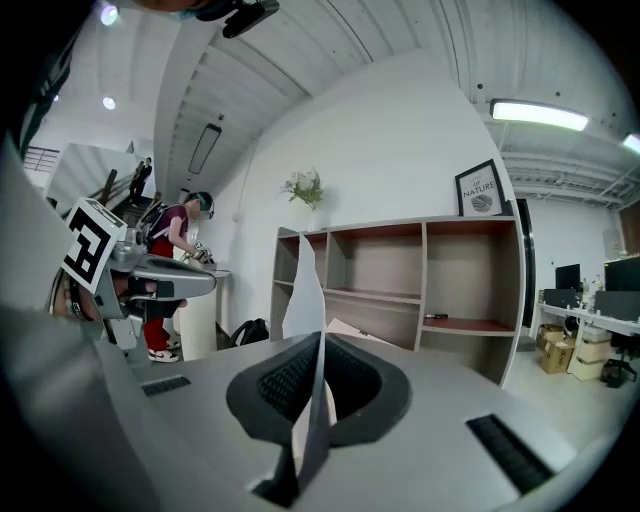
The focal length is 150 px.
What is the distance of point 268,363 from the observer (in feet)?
0.203

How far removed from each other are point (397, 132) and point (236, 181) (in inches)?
81.09

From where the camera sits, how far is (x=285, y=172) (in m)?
1.069

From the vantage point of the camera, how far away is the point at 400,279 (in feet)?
1.680

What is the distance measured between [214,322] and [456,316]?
4.965ft

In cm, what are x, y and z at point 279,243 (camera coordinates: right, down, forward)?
(-22.7, -7.4, 75.6)

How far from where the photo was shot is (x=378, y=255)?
0.574m

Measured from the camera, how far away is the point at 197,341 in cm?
86.0

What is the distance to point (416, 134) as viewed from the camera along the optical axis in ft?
1.691

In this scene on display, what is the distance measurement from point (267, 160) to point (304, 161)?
65.5 cm

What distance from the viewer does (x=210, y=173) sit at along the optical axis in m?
2.448

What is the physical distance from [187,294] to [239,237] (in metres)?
1.448

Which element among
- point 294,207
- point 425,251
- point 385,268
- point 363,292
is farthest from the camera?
point 294,207

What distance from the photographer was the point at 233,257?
1.416m

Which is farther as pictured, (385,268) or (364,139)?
(364,139)

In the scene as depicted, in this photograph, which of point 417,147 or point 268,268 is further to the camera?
point 268,268

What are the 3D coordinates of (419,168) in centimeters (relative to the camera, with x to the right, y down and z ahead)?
(39.4, -36.8, 50.6)

